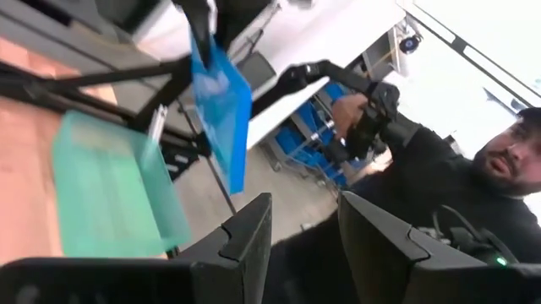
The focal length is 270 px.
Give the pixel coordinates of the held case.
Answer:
(221, 101)

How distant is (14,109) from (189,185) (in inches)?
71.61

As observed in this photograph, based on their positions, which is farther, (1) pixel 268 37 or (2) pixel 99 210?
(1) pixel 268 37

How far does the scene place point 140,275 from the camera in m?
0.04

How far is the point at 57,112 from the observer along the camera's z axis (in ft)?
1.75

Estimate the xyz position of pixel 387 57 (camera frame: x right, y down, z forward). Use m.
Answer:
(1.896, -1.608, 4.502)

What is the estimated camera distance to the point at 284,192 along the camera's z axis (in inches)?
140.47

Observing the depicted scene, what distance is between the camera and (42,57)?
0.59 metres

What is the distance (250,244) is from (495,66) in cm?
279.8

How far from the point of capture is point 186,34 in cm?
297.1

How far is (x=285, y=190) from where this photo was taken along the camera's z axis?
3641 mm

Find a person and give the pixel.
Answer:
(456, 181)

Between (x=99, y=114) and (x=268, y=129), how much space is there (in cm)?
296.2

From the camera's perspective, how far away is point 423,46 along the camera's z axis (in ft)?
12.82

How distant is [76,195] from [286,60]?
3.21m

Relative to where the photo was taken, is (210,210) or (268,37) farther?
(268,37)

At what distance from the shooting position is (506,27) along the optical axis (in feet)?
6.58

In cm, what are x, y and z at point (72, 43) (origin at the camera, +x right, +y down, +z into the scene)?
(-161.2, -89.6, 217.2)

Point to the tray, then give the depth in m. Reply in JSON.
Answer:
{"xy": [111, 190], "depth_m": 0.514}

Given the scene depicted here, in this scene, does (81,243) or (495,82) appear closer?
(81,243)
